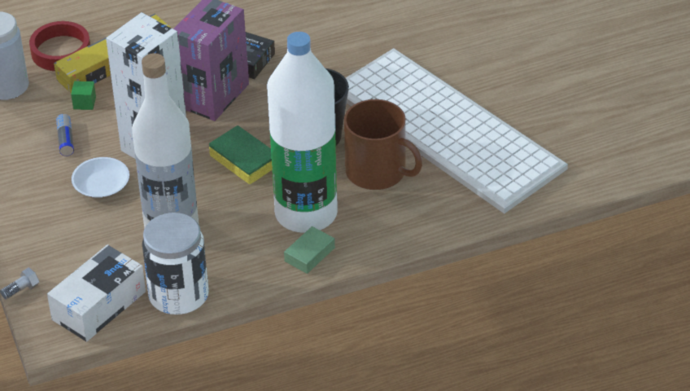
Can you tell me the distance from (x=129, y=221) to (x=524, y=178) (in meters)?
0.558

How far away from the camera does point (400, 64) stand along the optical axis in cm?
290.9

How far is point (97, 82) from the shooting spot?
291.7cm

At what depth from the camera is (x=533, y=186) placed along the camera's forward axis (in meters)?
2.720

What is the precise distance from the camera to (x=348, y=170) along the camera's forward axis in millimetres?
2745

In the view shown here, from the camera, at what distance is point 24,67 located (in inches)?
113.32

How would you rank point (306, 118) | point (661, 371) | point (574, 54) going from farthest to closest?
point (661, 371), point (574, 54), point (306, 118)

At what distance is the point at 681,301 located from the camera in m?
3.703

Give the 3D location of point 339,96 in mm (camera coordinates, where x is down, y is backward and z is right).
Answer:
(-143, -2792, -8)

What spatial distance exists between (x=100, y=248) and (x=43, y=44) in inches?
18.09

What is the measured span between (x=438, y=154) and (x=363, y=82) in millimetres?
188

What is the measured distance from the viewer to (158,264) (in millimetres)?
2506

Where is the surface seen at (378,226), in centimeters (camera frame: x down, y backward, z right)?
(4.4, -268.6, 4.7)

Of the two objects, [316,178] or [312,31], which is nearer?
[316,178]

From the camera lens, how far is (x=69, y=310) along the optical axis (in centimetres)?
252.1

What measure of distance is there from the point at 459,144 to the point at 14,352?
1.224 metres

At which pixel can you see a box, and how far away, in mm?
[96, 292], 2534 mm

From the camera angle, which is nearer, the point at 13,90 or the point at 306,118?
the point at 306,118
